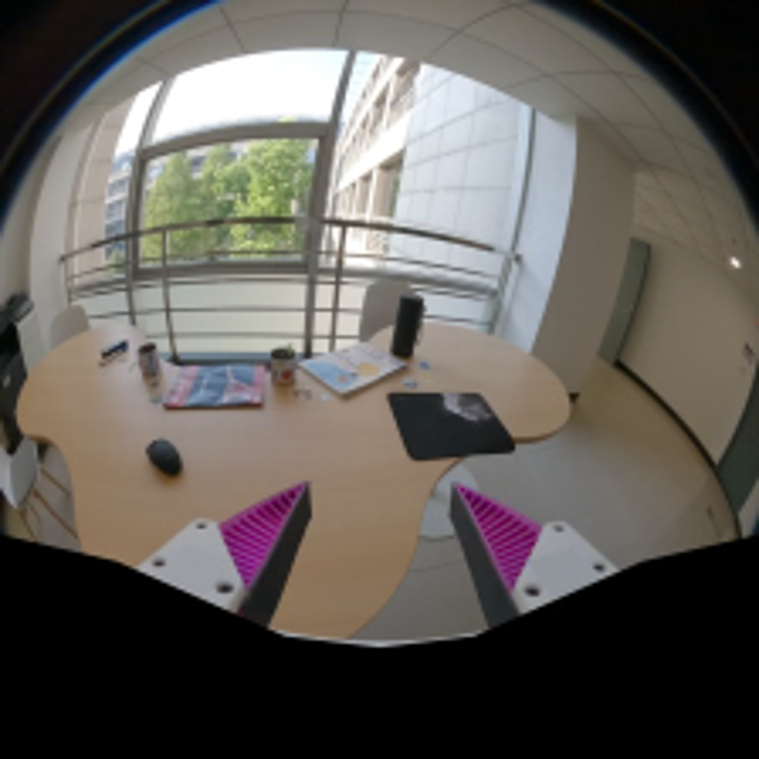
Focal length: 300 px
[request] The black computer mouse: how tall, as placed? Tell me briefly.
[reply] It's 3.6 centimetres tall.
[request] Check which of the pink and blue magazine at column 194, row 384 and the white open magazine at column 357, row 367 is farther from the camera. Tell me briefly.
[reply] The white open magazine.
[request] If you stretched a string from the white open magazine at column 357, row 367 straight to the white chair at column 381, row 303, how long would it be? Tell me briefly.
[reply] Roughly 87.5 centimetres in a straight line.
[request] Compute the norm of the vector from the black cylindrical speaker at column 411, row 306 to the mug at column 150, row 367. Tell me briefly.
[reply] roughly 83.6 centimetres
